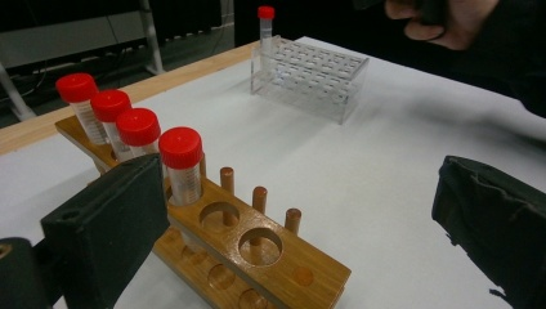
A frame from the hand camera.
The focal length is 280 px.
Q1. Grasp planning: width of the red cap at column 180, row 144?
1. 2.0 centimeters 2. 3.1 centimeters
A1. 1

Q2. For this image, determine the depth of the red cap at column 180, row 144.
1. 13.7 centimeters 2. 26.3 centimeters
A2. 1

